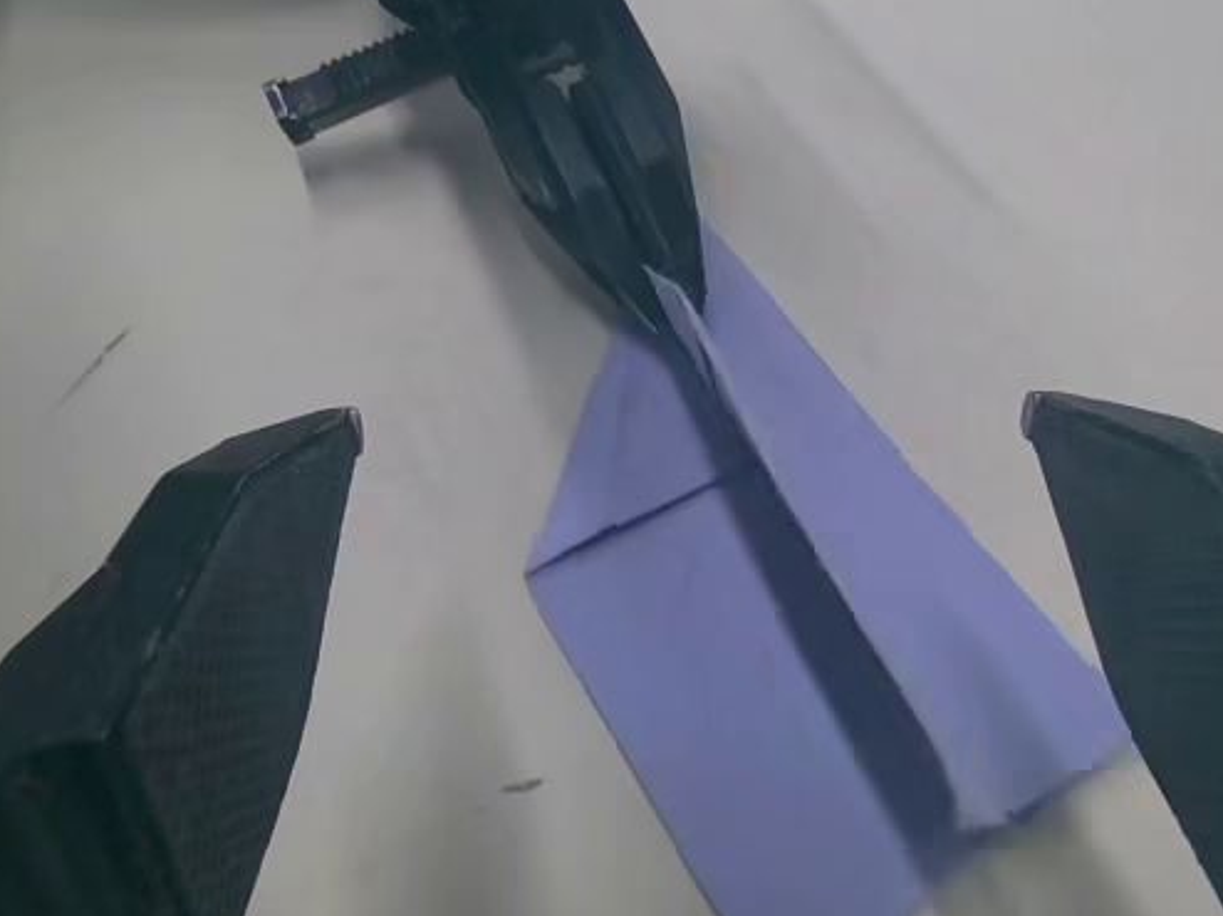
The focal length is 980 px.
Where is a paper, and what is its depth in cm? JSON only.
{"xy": [828, 687], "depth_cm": 16.9}
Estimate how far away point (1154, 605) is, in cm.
7.9
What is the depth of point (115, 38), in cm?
26.1
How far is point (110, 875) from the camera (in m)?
0.061
